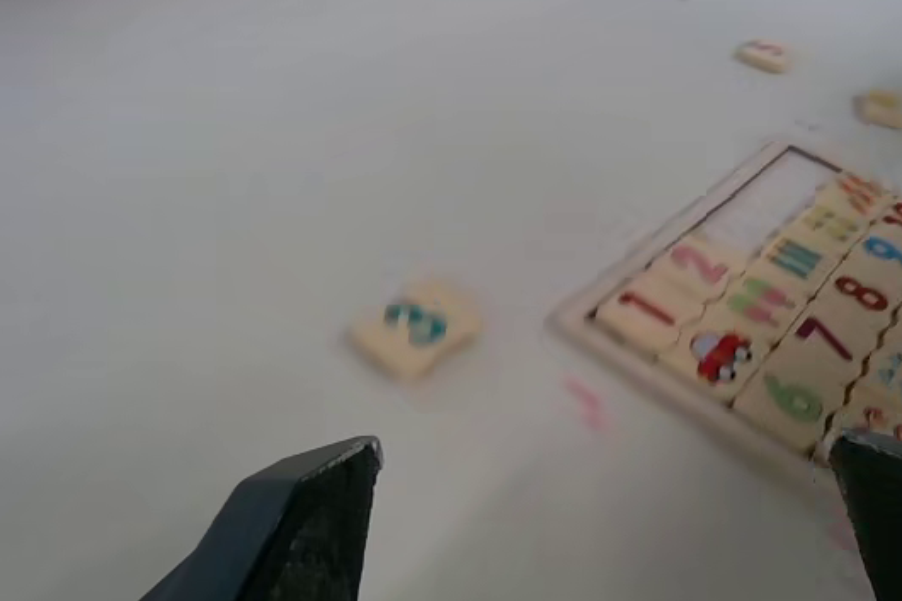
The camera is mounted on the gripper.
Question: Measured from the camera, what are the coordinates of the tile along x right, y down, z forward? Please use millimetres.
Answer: [36, -26, 235]

